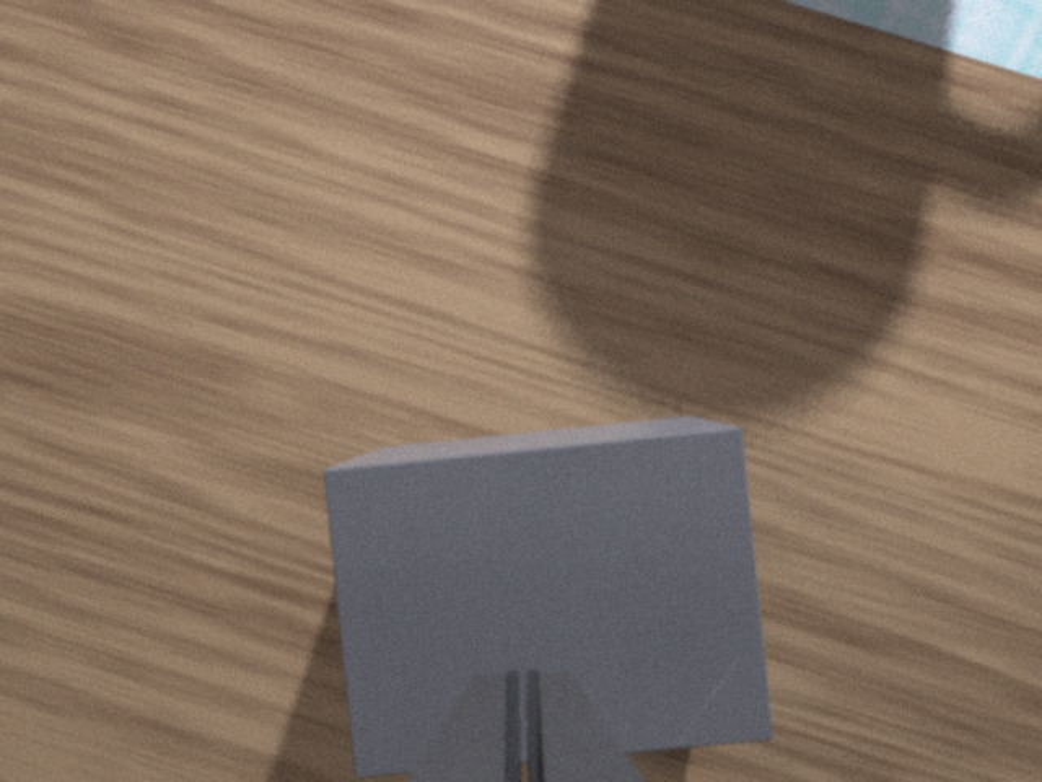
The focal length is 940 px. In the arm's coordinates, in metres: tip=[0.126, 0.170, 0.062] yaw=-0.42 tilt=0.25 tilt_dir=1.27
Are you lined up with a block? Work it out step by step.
Block: pixel (551, 582)
Spot straight below the gripper: (528, 652)
Error right in the image ~ 0.005 m
Error up in the image ~ 0.013 m
Image right, in the arm's axes = (cos(yaw), sin(yaw)) = (cos(-0.42), sin(-0.42)) = (0.913, -0.408)
Image up, in the arm's axes = (-sin(yaw), cos(yaw)) = (0.408, 0.913)
Move = error right * image right + error up * image up = 0.005 * (0.913, -0.408) + 0.013 * (0.408, 0.913) = (0.010, 0.010) m
New position = tip + move = (0.126, 0.170) + (0.010, 0.010) = (0.136, 0.180) m
Distance to move = sqrt(0.010**2 + 0.010**2) = 0.014 m
Lined up (within 0.02 m)? 0.014 < 0.02, so yes
